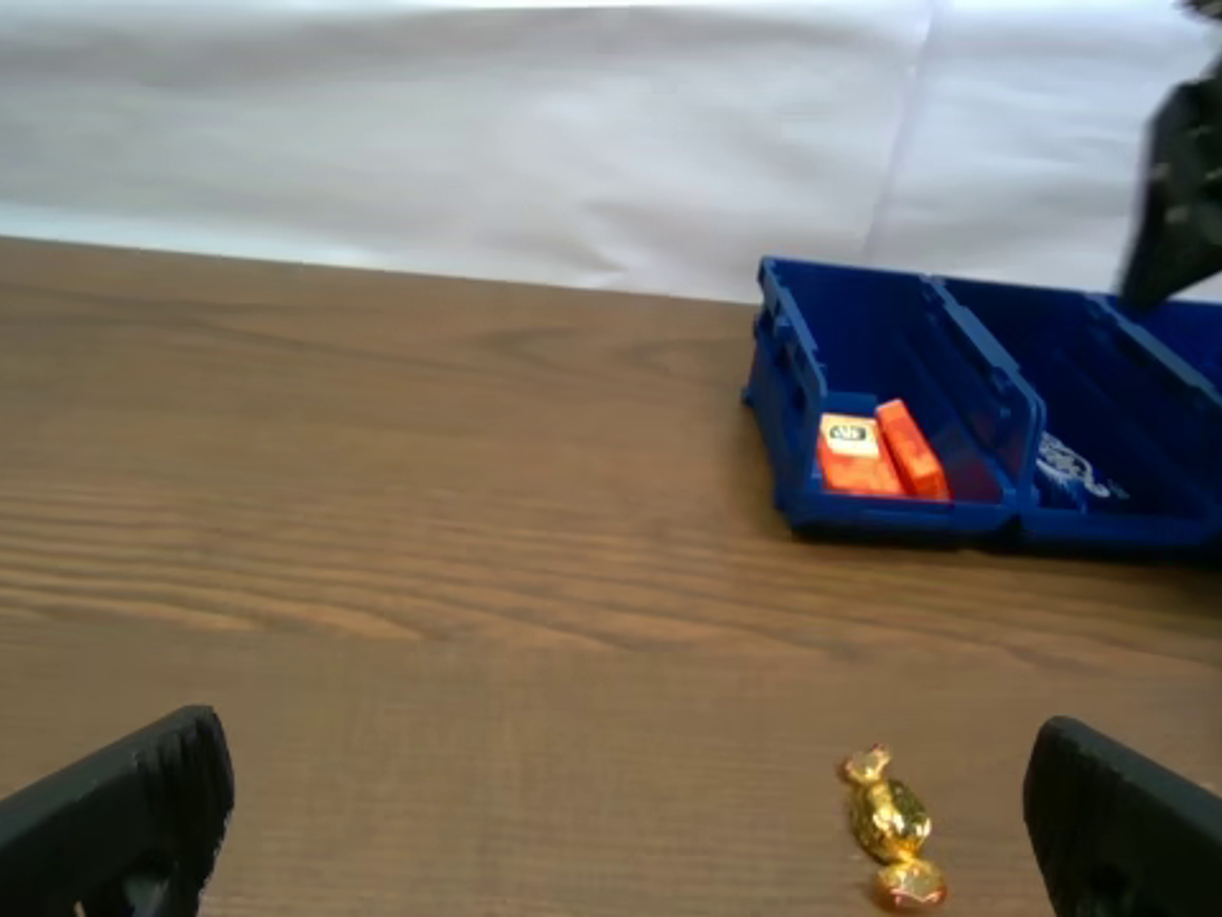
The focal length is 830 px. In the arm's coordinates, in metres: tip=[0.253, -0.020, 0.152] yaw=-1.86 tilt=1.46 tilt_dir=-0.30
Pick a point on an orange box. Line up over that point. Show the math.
Orange box: pixel (920, 467)
Where the gripper would land: below the picture
Error right in the picture ≈ 0.158 m
Error up in the picture ≈ 0.284 m
Picture right, in the arm's axes = (cos(yaw), sin(yaw)) = (cos(-1.86), sin(-1.86)) = (-0.285, -0.958)
Picture up, in the arm's axes = (-sin(yaw), cos(yaw)) = (0.958, -0.285)
Move = error right · picture right + error up · picture up = 0.158 · (-0.285, -0.958) + 0.284 · (0.958, -0.285) = (0.227, -0.232) m
Goal = tip + move = (0.253, -0.020) + (0.227, -0.232) = (0.480, -0.252) m
Distance to move = √(0.227² + (-0.232)²) = 0.325 m
Already lined up (within 0.02 m)? 0.325 ≥ 0.02, so no
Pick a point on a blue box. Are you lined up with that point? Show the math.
Blue box: pixel (1197, 390)
Where the gripper would land: below the picture
Error right in the picture ≈ 0.286 m
Error up in the picture ≈ 0.301 m
Picture right, in the arm's axes = (cos(yaw), sin(yaw)) = (cos(-1.86), sin(-1.86)) = (-0.285, -0.958)
Picture up, in the arm's axes = (-sin(yaw), cos(yaw)) = (0.958, -0.285)
Move = error right · picture right + error up · picture up = 0.286 · (-0.285, -0.958) + 0.301 · (0.958, -0.285) = (0.207, -0.360) m
Goal = tip + move = (0.253, -0.020) + (0.207, -0.360) = (0.460, -0.380) m
Distance to move = √(0.207² + (-0.360)²) = 0.415 m
Lined up (within 0.02 m)? 0.415 ≥ 0.02, so no
